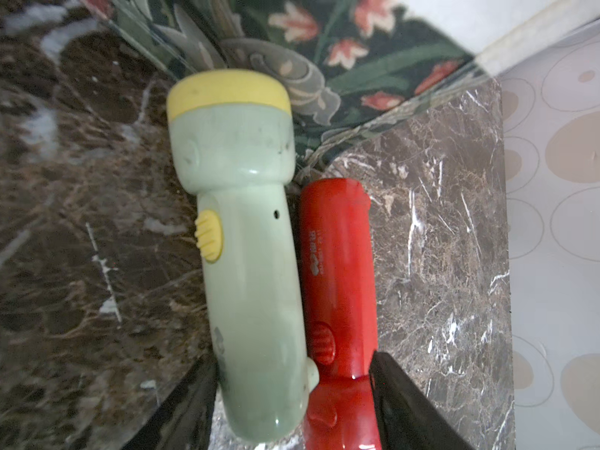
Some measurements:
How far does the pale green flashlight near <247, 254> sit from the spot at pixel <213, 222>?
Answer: 1.5 centimetres.
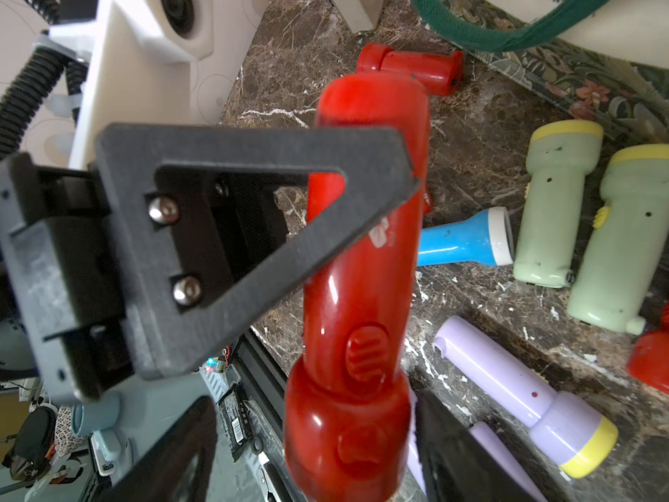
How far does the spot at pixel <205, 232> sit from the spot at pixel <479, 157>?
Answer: 30.3 centimetres.
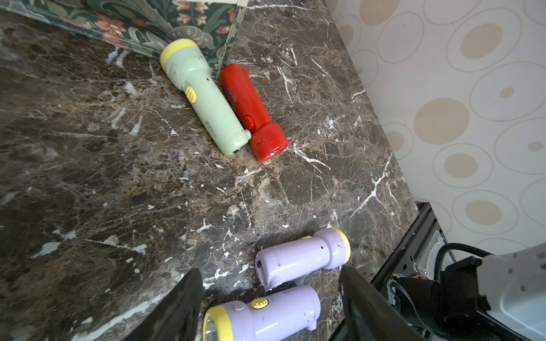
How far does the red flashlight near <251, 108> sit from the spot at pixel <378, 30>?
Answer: 51.6 centimetres.
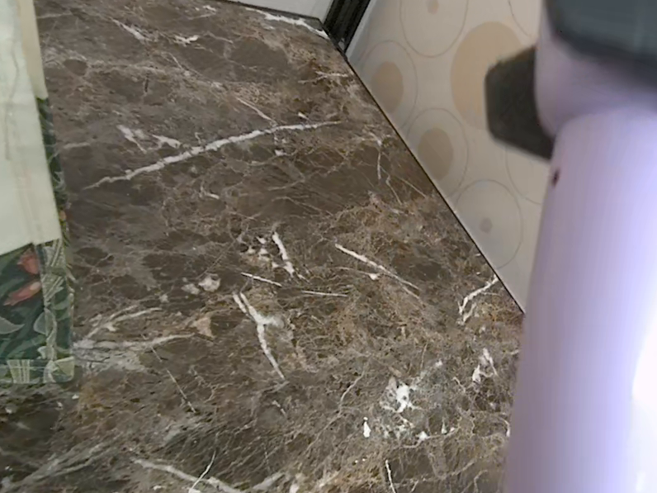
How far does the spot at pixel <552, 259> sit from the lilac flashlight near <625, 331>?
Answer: 1.7 centimetres.
